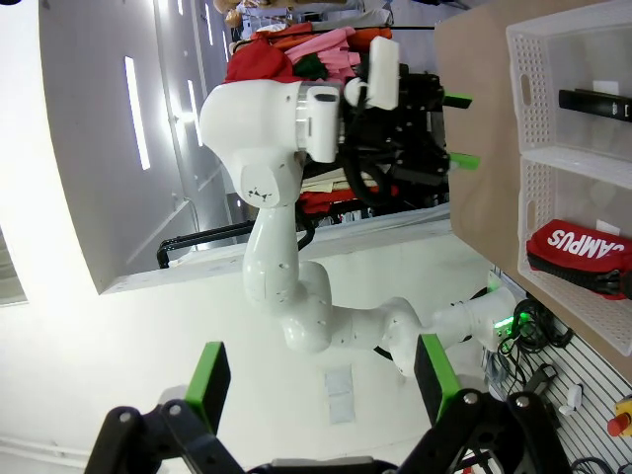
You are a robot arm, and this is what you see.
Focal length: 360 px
Q: How far is the spot at pixel 118,194 from where the picture was taken? Report lengths in feet.
A: ~7.8 feet
Q: how far is it the spot at pixel 137,250 to the spot at pixel 534,260
Report lengths in feet.
A: ~9.0 feet
Q: Between the spot at pixel 534,260 and the spot at pixel 232,317, how much farther out is the latter? Report lengths in feet.
A: ~4.9 feet
Q: How far back from the lens is the spot at pixel 54,173? Report lengths in feet.
A: ~5.3 feet
Q: If I'm looking through this camera, how far away is the spot at pixel 533,88? Report lengths in feet.
A: ~1.5 feet
Q: Is the spot at pixel 137,250 nearer to the point the photo was taken from than the spot at pixel 208,112? Answer yes or no.
A: No
